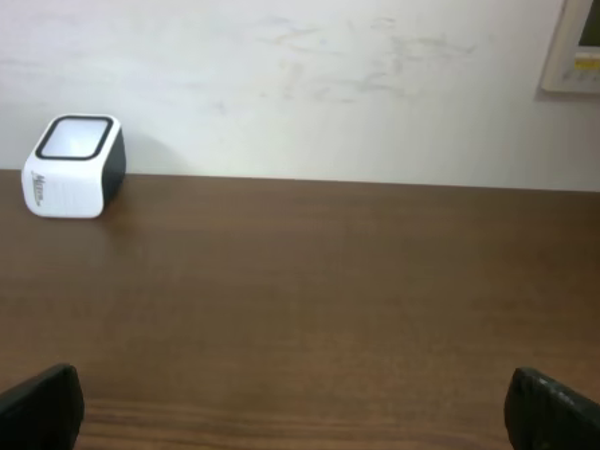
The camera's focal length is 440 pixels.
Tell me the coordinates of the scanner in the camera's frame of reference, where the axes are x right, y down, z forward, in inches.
[-9.5, -2.9, 19.2]
